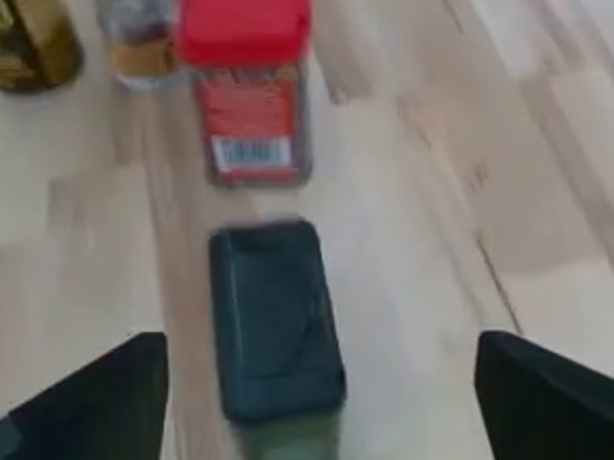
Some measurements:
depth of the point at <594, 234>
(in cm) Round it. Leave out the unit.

28

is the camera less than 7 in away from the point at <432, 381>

Nope.

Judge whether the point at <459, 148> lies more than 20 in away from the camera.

Nope.

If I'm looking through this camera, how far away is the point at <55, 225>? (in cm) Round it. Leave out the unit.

29

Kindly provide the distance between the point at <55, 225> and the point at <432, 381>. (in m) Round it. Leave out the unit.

0.17

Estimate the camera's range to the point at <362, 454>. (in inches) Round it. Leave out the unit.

9

